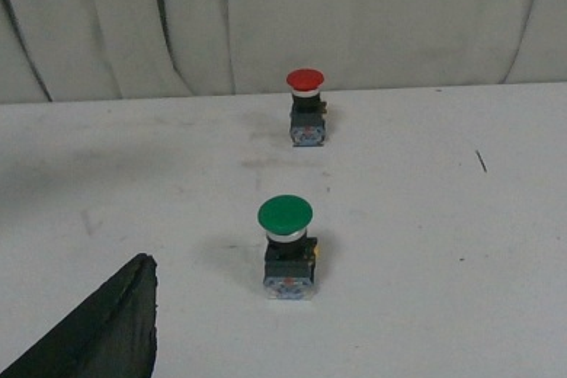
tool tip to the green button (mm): 303
